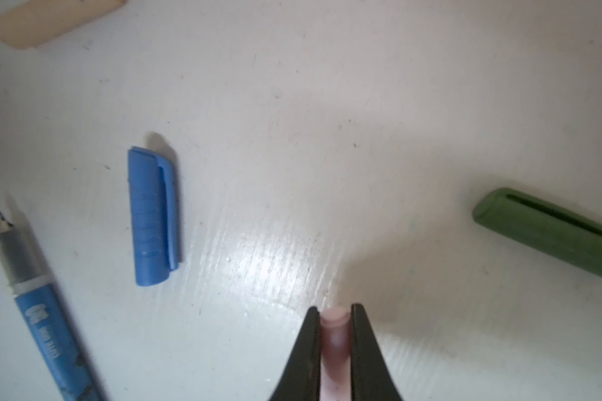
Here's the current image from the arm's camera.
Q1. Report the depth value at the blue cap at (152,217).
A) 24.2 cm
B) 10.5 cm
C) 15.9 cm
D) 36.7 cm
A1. B

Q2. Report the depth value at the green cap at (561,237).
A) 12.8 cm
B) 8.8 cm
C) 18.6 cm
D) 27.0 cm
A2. B

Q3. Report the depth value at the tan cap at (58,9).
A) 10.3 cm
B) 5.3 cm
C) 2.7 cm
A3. A

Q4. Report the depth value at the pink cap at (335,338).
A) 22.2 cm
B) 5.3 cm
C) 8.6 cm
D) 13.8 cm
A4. C

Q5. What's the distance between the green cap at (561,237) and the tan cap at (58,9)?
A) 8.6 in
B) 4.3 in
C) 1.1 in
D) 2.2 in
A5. A

